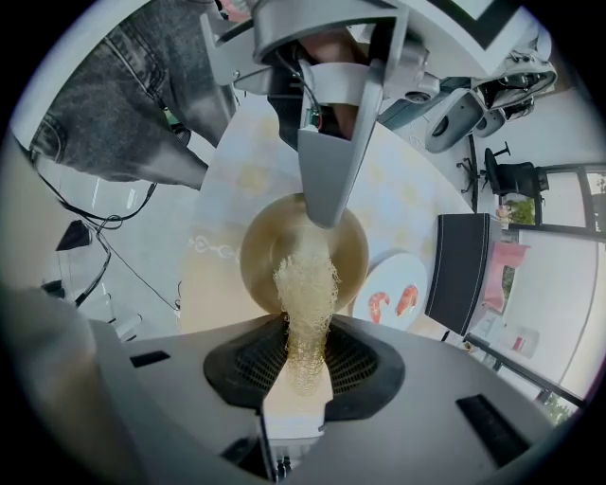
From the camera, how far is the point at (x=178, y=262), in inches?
About 30.8 in.
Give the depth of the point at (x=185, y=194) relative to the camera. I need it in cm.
About 74.7 cm.
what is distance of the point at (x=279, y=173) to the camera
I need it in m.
About 0.158 m.
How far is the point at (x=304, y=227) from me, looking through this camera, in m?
About 0.157 m.
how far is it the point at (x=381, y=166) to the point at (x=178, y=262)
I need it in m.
About 1.168 m.
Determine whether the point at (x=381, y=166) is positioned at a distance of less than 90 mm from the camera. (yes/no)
No.
